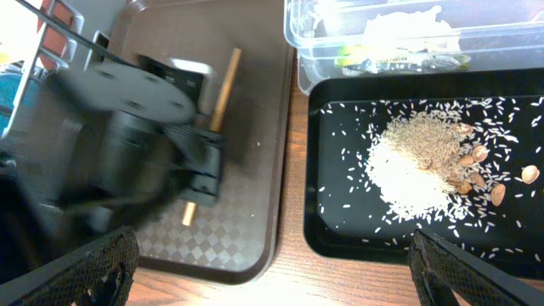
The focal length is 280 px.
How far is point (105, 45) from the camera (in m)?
0.431
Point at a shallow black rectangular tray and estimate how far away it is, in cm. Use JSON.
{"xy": [337, 228], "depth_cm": 29.8}
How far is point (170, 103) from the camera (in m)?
0.164
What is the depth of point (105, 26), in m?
0.430
